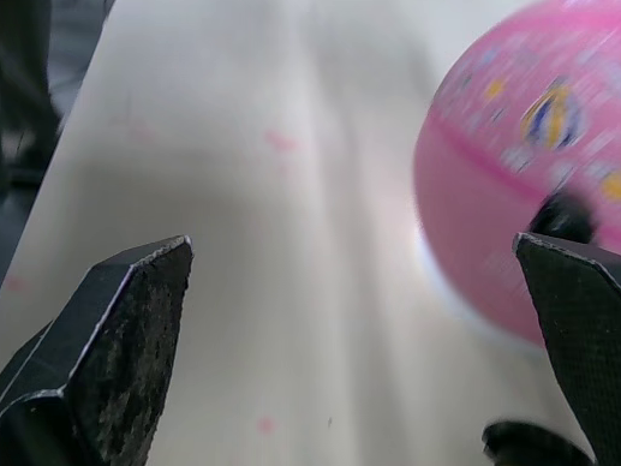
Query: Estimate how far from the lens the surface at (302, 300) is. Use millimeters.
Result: Roughly 253 mm.
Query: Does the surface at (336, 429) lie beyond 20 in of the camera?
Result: Nope.
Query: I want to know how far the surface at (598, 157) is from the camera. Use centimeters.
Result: Roughly 17.2 cm.
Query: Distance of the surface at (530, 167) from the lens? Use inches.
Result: Roughly 7.3 in.
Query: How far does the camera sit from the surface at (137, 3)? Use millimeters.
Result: Roughly 385 mm.
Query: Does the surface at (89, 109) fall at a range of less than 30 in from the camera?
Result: Yep.
